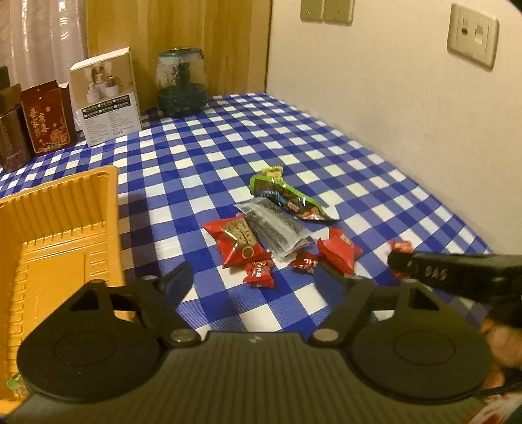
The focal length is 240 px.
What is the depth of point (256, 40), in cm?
59.9
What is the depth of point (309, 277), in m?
0.228
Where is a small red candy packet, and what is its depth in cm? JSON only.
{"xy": [238, 245], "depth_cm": 22.6}
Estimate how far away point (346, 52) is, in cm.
41.1
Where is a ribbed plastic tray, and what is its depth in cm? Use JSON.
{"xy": [58, 228], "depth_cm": 24.6}
